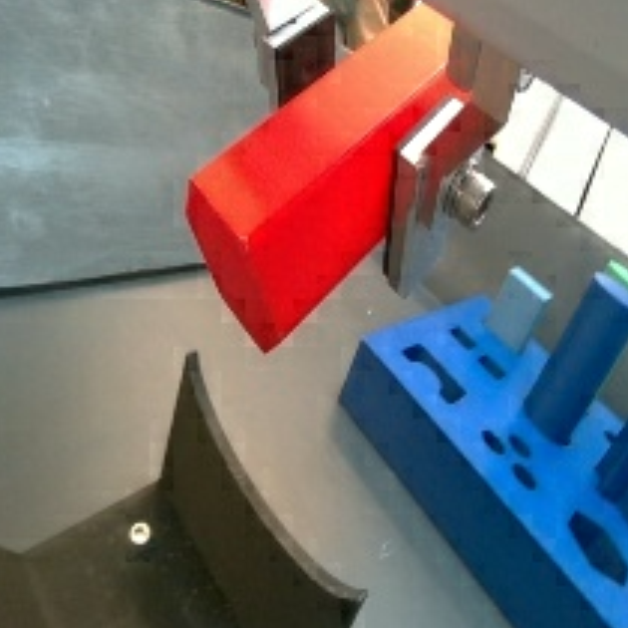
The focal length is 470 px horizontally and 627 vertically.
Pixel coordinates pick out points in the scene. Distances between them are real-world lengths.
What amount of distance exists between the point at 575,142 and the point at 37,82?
0.591 meters

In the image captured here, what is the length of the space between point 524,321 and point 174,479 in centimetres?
34.2

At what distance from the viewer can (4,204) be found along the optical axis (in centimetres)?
32.2

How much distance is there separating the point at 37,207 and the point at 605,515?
441 mm

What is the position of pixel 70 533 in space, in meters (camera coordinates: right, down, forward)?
(-0.117, 0.079, 0.229)

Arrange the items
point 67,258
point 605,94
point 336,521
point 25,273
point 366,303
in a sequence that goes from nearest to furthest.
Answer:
point 605,94 < point 336,521 < point 25,273 < point 67,258 < point 366,303

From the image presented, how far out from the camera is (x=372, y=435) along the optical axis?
366 millimetres

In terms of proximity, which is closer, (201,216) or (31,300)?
(201,216)

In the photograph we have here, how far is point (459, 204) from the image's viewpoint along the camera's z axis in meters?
0.115

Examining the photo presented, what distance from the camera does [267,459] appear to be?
1.039ft

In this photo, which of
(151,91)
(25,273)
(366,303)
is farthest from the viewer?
(366,303)

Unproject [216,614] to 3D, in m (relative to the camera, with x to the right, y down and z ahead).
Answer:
(-0.047, 0.109, 0.229)

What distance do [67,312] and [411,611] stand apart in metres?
0.274

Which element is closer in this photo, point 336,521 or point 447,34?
point 447,34

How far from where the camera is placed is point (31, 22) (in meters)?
0.350

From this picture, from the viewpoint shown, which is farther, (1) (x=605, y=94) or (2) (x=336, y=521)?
(2) (x=336, y=521)

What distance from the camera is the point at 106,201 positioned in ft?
1.224

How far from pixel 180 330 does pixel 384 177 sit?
0.927 ft

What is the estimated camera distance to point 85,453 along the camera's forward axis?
0.268m

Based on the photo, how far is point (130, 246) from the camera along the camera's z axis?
1.256ft

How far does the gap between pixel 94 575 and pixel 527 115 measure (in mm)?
616

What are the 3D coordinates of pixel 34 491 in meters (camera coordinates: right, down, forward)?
(-0.142, 0.068, 0.243)

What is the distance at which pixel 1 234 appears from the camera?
1.047 feet
